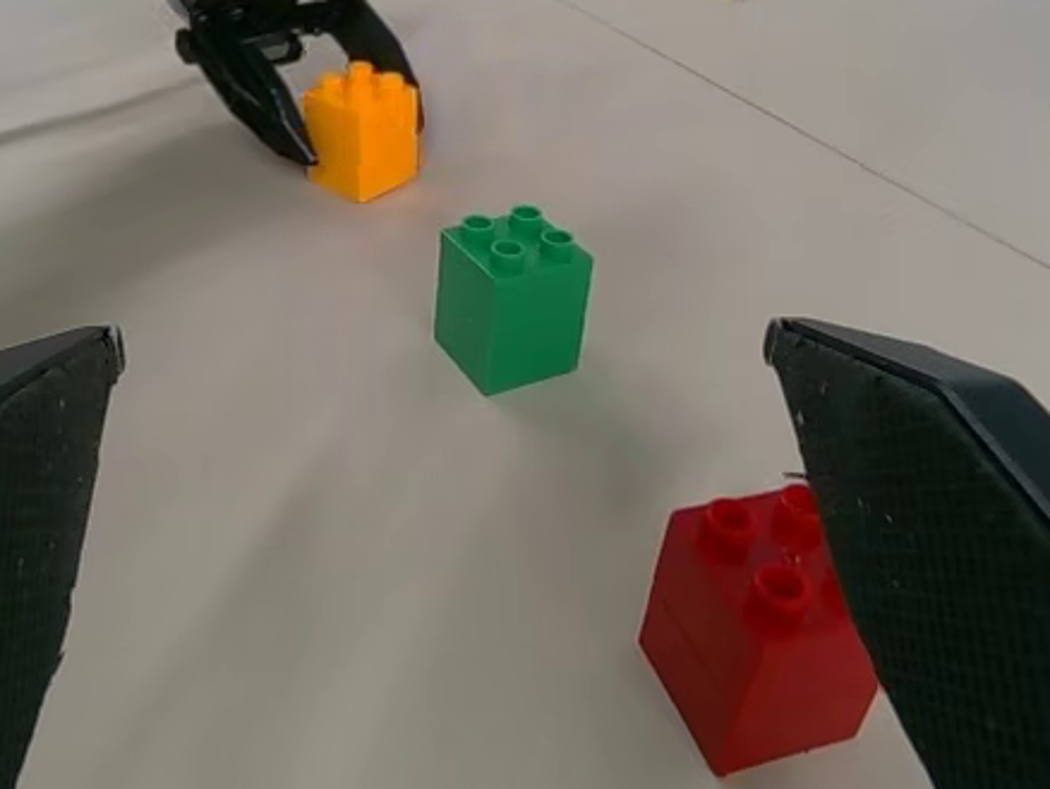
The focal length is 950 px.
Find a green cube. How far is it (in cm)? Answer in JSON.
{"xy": [511, 293], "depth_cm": 25.5}
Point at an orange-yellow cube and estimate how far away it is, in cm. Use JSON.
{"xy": [363, 113], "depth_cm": 34.4}
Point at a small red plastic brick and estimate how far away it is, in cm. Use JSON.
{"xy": [751, 646], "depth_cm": 15.7}
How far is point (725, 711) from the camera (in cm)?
16.9
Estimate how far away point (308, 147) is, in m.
0.367
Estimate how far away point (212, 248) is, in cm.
33.0
